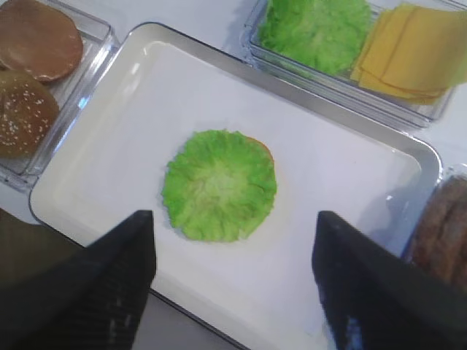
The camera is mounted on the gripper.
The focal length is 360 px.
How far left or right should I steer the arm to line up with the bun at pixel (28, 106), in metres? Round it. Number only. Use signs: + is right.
-0.22
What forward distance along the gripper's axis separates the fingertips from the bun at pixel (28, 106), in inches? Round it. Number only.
11
